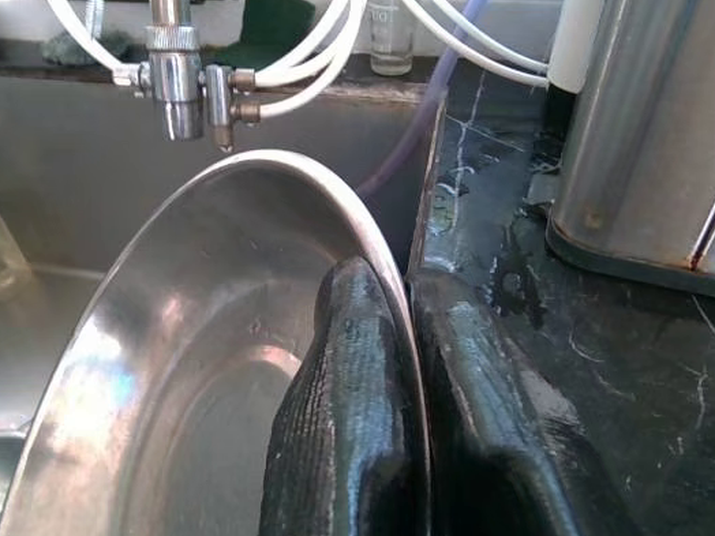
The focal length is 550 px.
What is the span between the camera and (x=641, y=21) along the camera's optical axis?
0.589 feet

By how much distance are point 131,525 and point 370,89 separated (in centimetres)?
31.0

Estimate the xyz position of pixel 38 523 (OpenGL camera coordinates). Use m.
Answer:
(-0.112, -0.089, -0.187)

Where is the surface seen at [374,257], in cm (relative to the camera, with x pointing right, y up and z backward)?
(0.3, 0.2, -9.5)

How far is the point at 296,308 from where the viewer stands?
16.0 cm

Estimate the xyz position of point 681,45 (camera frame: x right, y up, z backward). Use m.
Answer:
(0.102, 0.070, -0.174)

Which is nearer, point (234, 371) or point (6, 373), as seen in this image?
point (234, 371)

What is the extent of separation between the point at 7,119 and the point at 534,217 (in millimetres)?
459

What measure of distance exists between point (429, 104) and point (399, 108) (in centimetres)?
2.4

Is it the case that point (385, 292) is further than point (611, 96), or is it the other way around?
point (611, 96)

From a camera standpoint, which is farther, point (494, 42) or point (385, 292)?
point (494, 42)

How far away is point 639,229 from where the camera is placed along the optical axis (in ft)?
0.695

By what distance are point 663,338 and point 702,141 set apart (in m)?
0.069

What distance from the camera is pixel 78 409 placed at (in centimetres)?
19.8

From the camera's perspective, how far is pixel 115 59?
1.301 ft

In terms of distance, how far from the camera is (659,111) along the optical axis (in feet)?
0.612

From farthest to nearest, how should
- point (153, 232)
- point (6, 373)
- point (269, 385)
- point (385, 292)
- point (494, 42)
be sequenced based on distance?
point (6, 373) → point (494, 42) → point (153, 232) → point (269, 385) → point (385, 292)

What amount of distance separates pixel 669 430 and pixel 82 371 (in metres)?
0.199

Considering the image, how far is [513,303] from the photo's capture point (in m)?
0.216

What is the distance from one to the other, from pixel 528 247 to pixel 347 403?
7.74 inches

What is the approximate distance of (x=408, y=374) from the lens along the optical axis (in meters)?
0.076

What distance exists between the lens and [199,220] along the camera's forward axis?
0.177m

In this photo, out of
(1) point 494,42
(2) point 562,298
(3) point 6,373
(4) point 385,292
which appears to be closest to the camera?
(4) point 385,292
